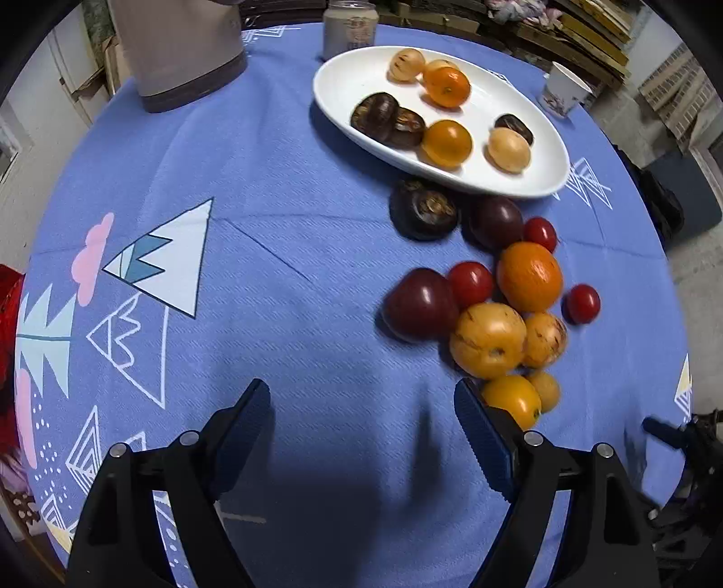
From where the picture was taken, the spot at 226,228 is about 0.171 meters away.
Along the camera's viewing axis, the spot at 285,431 is 0.140 meters out.
Measured in 3D, the distance from the spot at 285,431 to the spot at 396,401 is 0.065 meters.
Seen from the camera, the spot at 396,401 lies at a depth of 0.152 meters.
